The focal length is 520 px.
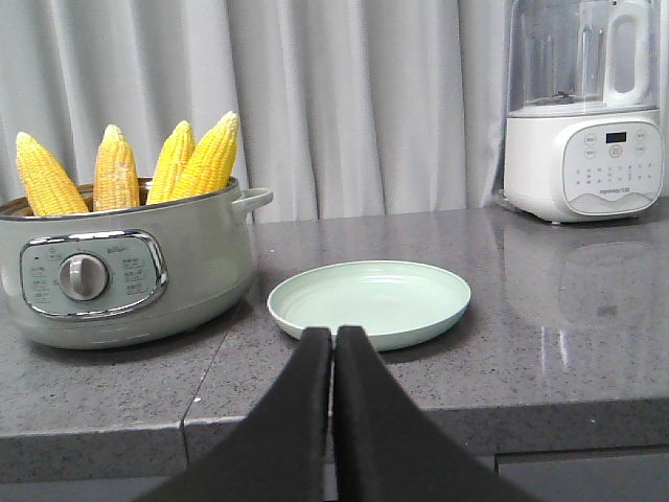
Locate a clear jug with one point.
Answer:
(564, 63)

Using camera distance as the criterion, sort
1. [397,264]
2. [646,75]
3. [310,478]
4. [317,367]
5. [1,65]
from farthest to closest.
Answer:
[1,65]
[646,75]
[397,264]
[317,367]
[310,478]

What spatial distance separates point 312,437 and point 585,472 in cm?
39.9

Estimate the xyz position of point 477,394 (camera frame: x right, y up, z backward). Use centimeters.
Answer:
(10.4, -11.8, -38.2)

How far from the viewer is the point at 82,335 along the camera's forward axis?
46.1 cm

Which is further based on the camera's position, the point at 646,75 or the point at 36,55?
the point at 36,55

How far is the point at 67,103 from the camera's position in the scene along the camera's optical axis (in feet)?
3.243

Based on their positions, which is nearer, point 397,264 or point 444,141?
point 397,264

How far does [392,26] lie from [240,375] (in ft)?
2.355

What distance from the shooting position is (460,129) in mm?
959

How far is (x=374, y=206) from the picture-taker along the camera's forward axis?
100.1 cm

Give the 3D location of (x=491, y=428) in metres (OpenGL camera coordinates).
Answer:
(0.112, -0.139, -0.374)

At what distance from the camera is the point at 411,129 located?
975 mm

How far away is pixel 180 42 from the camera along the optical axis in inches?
36.81

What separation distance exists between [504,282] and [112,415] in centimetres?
42.3

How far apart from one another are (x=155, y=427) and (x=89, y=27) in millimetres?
809

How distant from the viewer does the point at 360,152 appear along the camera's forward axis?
38.21 inches

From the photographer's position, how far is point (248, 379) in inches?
16.81
